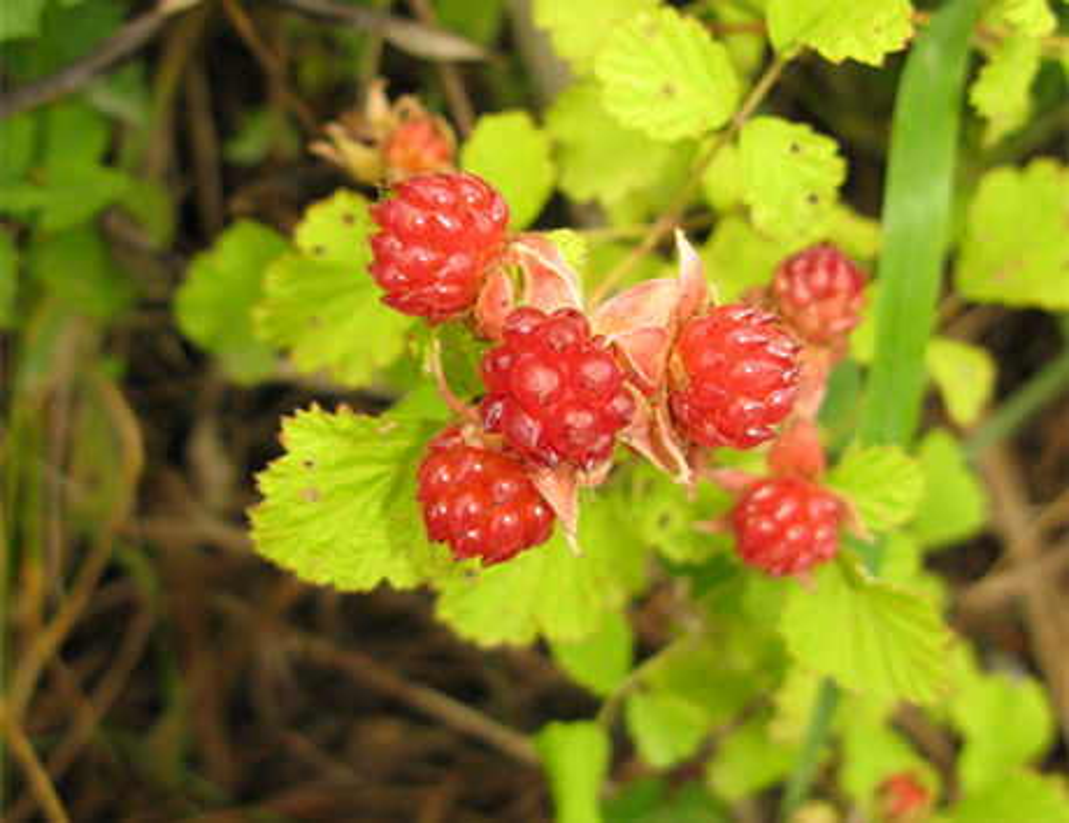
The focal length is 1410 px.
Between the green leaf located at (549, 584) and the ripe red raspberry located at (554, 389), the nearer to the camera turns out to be the ripe red raspberry.
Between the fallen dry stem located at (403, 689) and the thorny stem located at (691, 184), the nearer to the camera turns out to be the thorny stem.
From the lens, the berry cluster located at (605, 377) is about 12cm away.
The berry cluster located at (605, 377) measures 4cm across.
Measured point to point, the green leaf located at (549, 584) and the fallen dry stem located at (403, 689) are 8cm apart.
